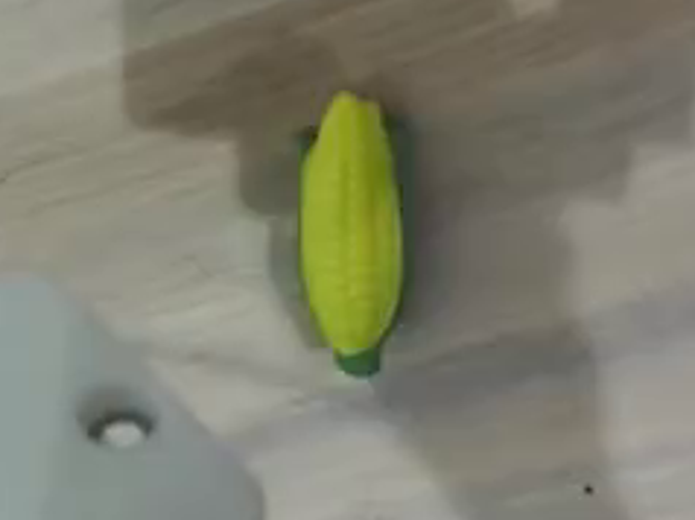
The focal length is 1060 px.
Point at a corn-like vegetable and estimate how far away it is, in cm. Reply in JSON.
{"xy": [348, 220], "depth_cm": 33.7}
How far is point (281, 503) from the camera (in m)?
0.384
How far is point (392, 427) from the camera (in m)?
0.377
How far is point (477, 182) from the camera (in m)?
0.359
